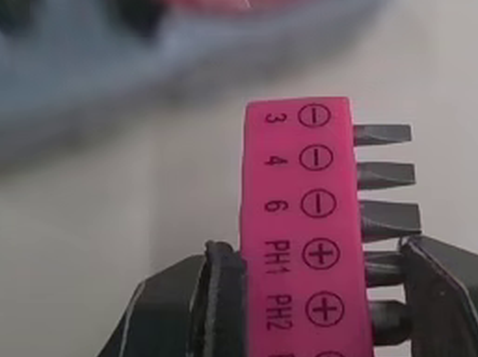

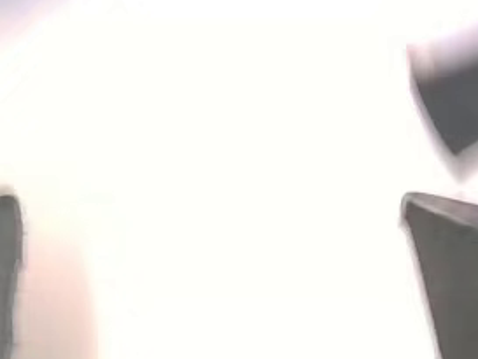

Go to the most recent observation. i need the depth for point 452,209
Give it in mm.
92
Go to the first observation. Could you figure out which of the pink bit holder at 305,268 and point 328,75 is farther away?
point 328,75
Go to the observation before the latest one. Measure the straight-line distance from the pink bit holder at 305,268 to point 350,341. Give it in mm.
11
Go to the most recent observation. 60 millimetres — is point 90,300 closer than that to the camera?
Nope.
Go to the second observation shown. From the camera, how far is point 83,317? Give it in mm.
110
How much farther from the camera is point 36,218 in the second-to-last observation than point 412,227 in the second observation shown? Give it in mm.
42
